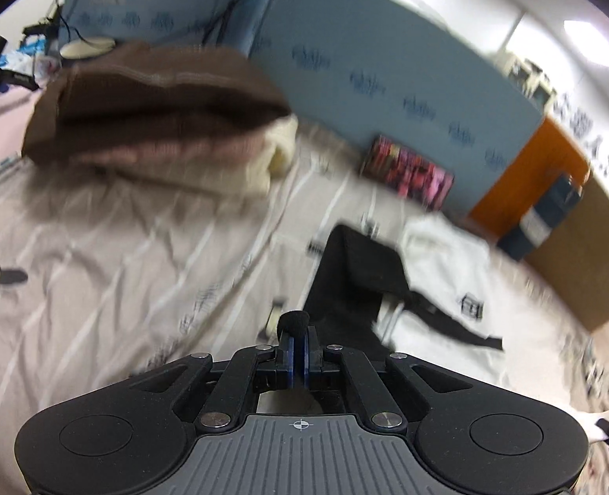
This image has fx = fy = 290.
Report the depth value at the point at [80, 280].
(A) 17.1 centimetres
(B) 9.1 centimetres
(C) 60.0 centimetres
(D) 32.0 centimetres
A
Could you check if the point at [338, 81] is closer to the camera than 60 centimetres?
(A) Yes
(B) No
A
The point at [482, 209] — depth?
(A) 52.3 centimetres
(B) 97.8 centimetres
A
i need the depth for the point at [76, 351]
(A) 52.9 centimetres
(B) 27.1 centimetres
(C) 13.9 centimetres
C
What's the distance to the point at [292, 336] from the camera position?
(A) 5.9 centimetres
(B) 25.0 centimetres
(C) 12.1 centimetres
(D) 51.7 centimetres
C
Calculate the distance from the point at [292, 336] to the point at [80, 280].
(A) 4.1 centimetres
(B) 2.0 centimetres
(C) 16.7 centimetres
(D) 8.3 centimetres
C
